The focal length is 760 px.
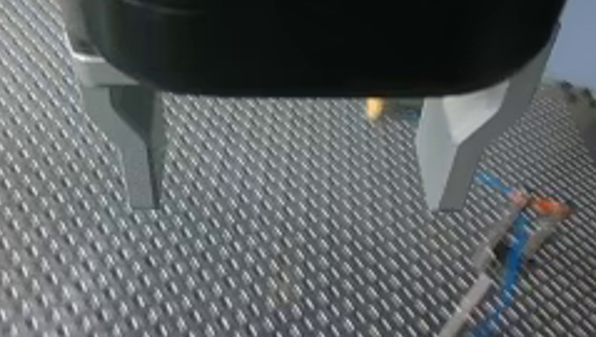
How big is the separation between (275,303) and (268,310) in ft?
0.035

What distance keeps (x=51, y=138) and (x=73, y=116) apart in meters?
0.040

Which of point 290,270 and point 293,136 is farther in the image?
point 293,136

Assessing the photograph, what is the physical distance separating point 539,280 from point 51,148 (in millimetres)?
429

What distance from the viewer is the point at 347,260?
0.613 m

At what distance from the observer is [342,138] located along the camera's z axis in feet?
2.478

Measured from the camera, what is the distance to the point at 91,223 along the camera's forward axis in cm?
55.2

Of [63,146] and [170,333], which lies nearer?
[170,333]

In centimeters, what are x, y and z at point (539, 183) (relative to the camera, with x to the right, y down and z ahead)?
(24.9, 1.5, 80.9)

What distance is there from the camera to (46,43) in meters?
0.720

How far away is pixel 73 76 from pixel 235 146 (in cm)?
16.6

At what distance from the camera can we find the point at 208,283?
0.544m

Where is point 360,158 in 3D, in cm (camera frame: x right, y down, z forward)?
(6.0, -1.0, 73.8)

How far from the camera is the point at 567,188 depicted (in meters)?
0.817

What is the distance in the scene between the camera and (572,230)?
755 mm

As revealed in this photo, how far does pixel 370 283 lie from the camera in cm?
60.0

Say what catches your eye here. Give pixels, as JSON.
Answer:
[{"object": "clip", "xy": [512, 230]}]

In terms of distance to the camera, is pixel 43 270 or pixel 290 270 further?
pixel 290 270
